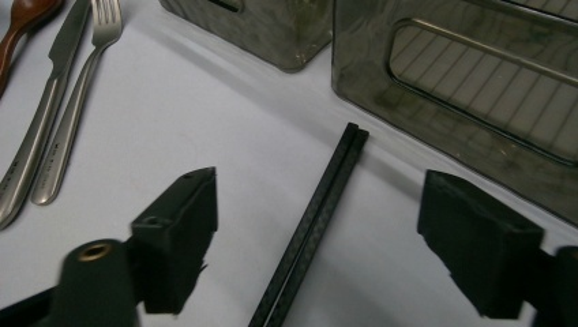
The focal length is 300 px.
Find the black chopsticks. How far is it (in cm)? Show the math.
Location: (316, 218)
Endpoints: (299, 224), (322, 235)
Span in pixels = √((322 - 299)² + (235 - 224)²) = 25 px
Physical span ≈ 1.2 cm
Depth = focal length · physical span / span in pixels = 300 · 1.2 / 25 = 14.4 cm
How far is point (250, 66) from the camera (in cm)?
19.5
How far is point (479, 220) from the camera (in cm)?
6.9
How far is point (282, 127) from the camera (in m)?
0.168
